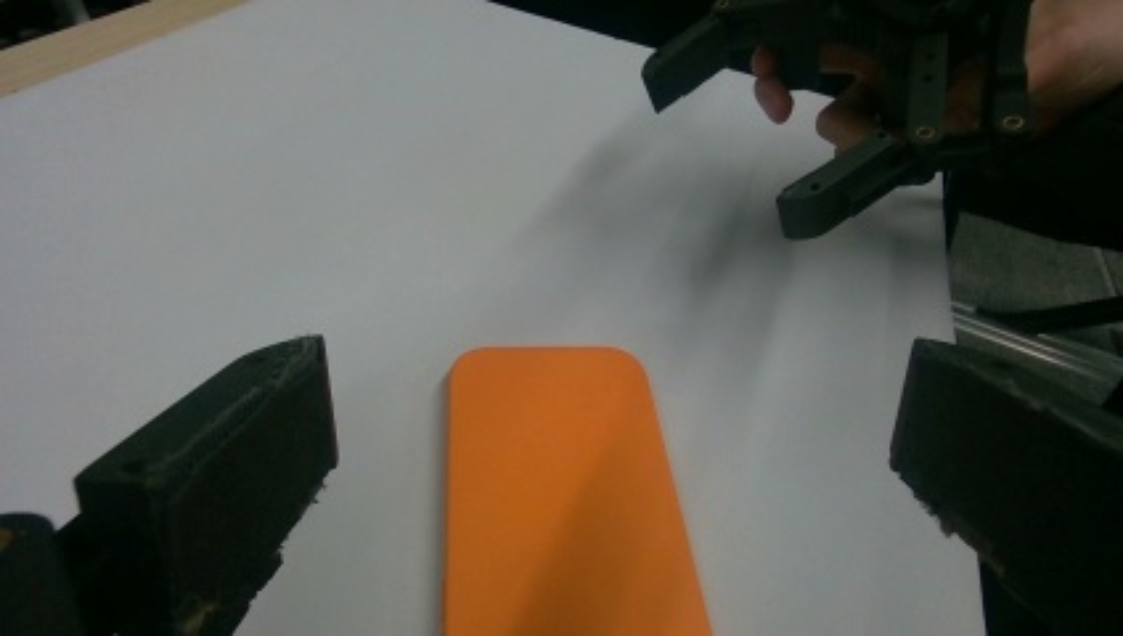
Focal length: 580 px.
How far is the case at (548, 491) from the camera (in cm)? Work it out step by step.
Physical size: about 7.5 cm
Edges: (446, 491), (676, 491)
Apparent size = 676 - 446 = 230 px
Depth = focal length * physical size / apparent size = 580 * 7.5 / 230 = 18.9 cm
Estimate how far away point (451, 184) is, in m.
0.30
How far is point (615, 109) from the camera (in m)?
0.38
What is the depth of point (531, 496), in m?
0.18
